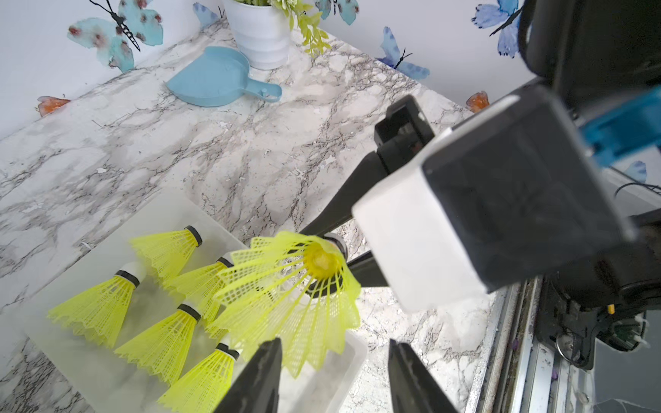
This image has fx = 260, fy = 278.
When the spot at pixel x=499, y=27 and the spot at pixel x=577, y=354 are compared by camera distance, the farther is the spot at pixel x=499, y=27.
The range offset of the spot at pixel x=28, y=260 beyond the spot at pixel x=592, y=29 is 23 cm.
Of the spot at pixel x=187, y=244 and the spot at pixel x=441, y=30, the camera is closer to the spot at pixel x=187, y=244.
The z-distance from the camera to the spot at pixel x=397, y=39 is 58 cm.
Taking depth into account, the spot at pixel x=499, y=27 and the spot at pixel x=187, y=244 are 61 cm apart.
